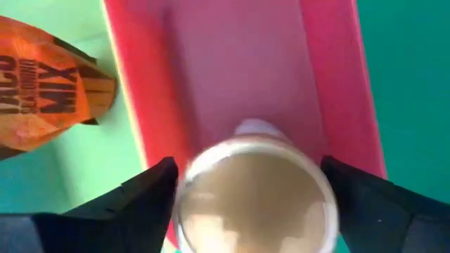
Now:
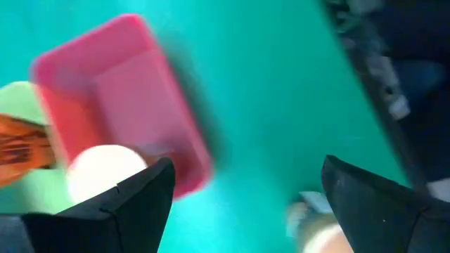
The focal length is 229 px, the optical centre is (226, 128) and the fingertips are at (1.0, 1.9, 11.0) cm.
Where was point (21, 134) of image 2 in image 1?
[63, 68]
